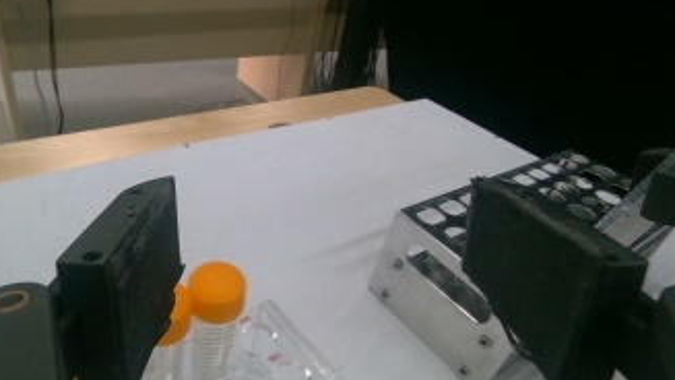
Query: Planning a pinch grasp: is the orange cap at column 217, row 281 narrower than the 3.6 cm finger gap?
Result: Yes.
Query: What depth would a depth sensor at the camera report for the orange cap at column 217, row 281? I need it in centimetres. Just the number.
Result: 15.7
